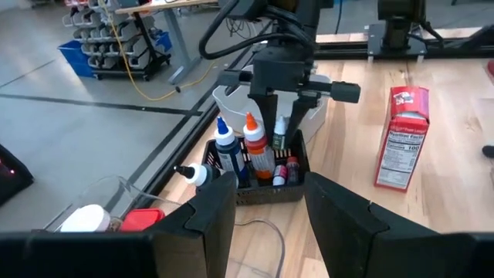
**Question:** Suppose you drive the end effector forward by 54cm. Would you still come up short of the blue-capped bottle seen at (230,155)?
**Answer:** No.

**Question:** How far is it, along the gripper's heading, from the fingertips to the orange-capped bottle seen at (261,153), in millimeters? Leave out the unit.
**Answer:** 234

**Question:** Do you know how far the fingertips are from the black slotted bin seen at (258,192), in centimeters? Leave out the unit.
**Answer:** 23.9

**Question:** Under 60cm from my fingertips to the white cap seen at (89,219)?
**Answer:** Yes.

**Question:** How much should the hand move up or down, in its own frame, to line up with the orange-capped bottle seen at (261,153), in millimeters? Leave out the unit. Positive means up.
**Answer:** -83

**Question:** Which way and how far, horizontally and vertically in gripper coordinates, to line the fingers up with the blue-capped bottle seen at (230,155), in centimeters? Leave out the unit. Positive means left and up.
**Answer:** (3.8, -8.7)

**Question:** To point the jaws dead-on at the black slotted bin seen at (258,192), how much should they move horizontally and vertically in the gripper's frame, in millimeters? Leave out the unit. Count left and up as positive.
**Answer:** (-2, -128)

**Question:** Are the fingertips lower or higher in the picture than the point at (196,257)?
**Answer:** Higher.

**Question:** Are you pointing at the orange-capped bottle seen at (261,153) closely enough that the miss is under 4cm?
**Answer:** No.

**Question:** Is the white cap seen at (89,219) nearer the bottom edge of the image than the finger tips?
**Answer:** Yes.

